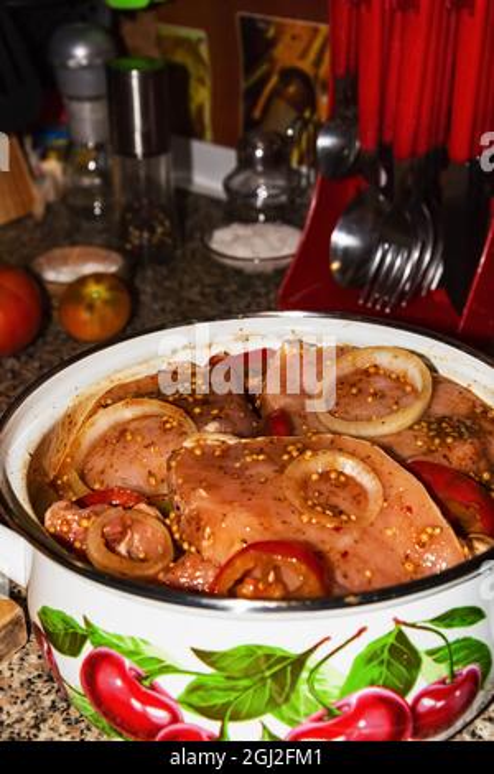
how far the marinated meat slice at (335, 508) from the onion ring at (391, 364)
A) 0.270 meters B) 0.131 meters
B)
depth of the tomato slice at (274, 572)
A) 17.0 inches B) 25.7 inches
B)
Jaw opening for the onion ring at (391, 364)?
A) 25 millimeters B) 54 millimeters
B)
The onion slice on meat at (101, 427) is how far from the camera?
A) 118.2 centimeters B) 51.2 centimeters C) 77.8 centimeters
C)
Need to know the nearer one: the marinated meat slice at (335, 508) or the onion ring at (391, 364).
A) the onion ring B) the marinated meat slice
B)
